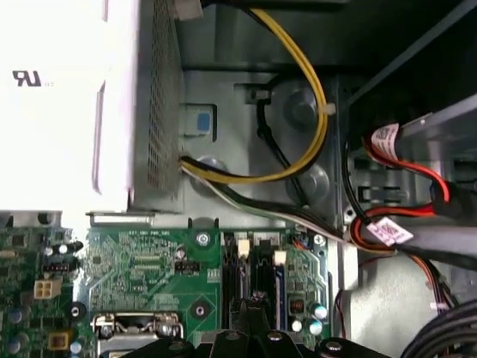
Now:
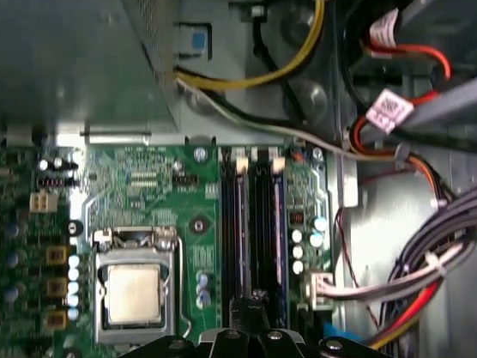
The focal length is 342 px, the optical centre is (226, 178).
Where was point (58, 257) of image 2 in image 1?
[60, 344]
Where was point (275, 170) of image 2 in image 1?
[277, 262]
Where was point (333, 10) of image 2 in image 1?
[336, 97]
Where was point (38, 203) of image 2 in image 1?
[42, 289]
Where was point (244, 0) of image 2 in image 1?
[249, 82]
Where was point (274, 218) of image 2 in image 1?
[275, 307]
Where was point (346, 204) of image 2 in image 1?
[345, 287]
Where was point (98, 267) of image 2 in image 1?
[99, 353]
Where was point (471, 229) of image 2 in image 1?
[470, 344]
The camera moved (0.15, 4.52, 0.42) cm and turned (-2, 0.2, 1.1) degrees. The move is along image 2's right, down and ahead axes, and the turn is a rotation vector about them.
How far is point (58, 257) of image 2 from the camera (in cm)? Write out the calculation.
Same point in image 1: (60, 344)
Lens distortion: small
With the camera's turn undone = (60, 344) rotated by (2, -0.2, -1.1) degrees = (64, 333)
Parallax in y = 333 − 257 = 76 px
Pixels from centre = 333 − 178 = 155 px
Depth = (focal length × move down − pixels from centre × move ahead) / parallax = (342 × 4.52 − 155 × 0.42) / 76 = (1545.84 − 65.1) / 76 = 1480.74 / 76 = 19.5 cm
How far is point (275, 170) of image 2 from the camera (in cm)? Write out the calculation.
Same point in image 1: (277, 262)
Lens distortion: small
With the camera's turn undone = (277, 262) rotated by (2, -0.2, -1.1) degrees = (277, 248)
Parallax in y = 248 − 170 = 78 px
Pixels from centre = 248 − 178 = 70 px
Depth = (focal length × move down − pixels from centre × move ahead) / parallax = (342 × 4.52 − 70 × 0.42) / 78 = (1545.84 − 29.4) / 78 = 1516.44 / 78 = 19.4 cm
